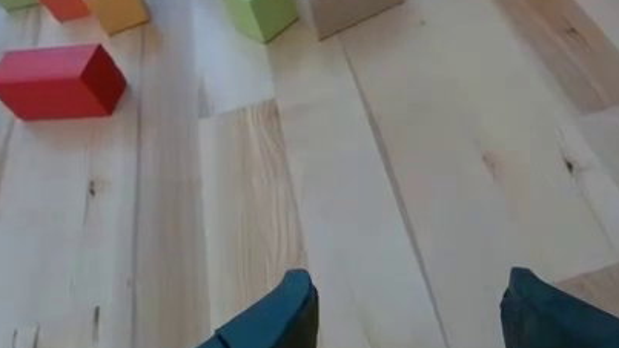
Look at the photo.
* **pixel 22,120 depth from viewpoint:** 32 cm
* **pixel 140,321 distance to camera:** 21 cm
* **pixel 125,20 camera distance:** 35 cm
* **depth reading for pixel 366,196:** 22 cm
